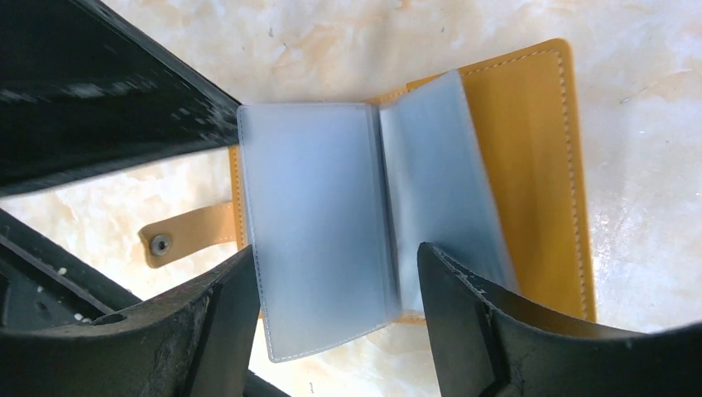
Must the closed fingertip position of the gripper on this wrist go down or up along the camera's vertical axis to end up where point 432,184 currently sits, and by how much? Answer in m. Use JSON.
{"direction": "up", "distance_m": 0.027}

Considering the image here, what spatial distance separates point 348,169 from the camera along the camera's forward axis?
0.15 metres

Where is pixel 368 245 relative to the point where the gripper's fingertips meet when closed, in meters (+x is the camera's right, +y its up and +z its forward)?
(0.011, 0.002, 0.003)

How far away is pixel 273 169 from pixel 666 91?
0.15 meters

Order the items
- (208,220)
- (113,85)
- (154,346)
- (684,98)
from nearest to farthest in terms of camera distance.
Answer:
(154,346) → (113,85) → (684,98) → (208,220)

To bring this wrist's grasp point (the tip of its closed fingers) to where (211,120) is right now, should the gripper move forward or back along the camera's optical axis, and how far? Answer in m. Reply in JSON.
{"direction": "back", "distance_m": 0.025}

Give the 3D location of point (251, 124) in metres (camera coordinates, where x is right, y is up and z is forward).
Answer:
(-0.037, 0.028, 0.132)

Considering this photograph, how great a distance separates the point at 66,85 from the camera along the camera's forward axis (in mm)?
97

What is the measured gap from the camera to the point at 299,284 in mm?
136

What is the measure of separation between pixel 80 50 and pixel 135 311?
0.07 meters

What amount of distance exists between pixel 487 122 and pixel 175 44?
7.15 inches

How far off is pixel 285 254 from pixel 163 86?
70 mm

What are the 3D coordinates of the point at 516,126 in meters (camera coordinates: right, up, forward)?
(0.059, 0.027, 0.128)

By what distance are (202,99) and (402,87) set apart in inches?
3.37

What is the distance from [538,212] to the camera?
0.13m

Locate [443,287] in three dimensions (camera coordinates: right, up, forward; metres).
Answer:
(0.029, -0.027, 0.112)

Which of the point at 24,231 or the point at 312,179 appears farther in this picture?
the point at 24,231

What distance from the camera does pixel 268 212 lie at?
0.13 m

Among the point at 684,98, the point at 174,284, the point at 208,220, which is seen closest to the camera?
the point at 684,98

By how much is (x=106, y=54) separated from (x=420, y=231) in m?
0.12

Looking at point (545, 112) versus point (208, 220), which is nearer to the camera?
point (545, 112)

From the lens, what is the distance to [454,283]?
0.332ft

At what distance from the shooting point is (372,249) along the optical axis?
0.500 ft

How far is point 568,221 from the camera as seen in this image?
0.12m

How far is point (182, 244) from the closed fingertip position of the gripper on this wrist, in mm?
76

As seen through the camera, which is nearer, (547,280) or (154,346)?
(154,346)

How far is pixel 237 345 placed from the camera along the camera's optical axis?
0.11 meters
